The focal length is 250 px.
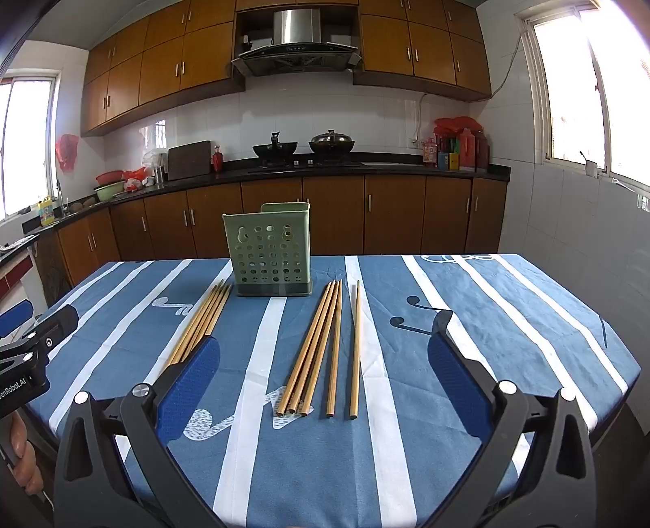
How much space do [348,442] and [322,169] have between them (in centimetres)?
138.8

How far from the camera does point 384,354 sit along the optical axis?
10.82 inches

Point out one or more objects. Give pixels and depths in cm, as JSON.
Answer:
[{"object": "green perforated utensil holder", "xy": [270, 252], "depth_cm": 36.8}]

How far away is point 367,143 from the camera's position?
1814mm

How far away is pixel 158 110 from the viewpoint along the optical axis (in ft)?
4.870

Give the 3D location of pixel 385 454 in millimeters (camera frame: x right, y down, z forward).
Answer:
(51, 161, 161)

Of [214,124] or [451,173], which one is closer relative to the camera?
[451,173]

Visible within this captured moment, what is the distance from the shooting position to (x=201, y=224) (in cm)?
144.3

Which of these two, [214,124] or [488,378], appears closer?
[488,378]

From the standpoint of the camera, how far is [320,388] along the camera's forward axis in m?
0.233

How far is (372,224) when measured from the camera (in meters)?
1.525

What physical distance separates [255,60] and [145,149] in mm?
1286

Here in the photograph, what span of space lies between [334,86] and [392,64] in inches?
20.40

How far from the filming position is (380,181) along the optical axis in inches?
55.80

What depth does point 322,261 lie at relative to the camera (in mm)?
521

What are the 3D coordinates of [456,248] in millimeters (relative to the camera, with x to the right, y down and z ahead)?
(947, -108, 1623)

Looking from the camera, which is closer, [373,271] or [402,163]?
[373,271]

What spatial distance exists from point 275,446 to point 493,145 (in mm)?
2224
